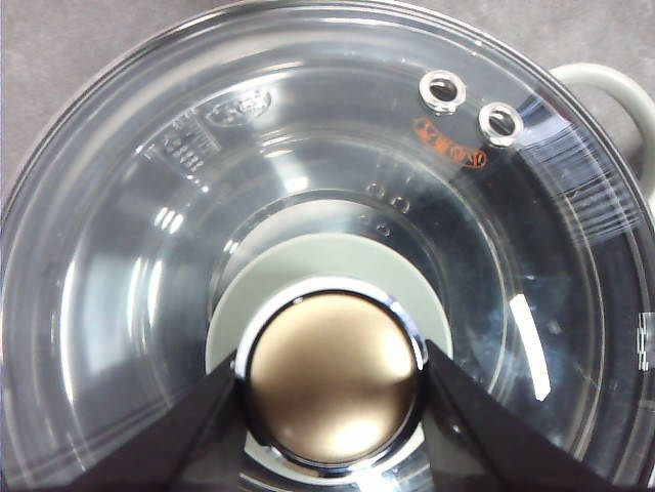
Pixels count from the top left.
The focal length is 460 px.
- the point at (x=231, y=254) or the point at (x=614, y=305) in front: The point at (x=614, y=305).
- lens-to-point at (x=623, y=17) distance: 0.321 metres.
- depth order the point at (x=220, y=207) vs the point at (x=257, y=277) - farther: The point at (x=220, y=207).
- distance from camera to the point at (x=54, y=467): 0.167 metres.
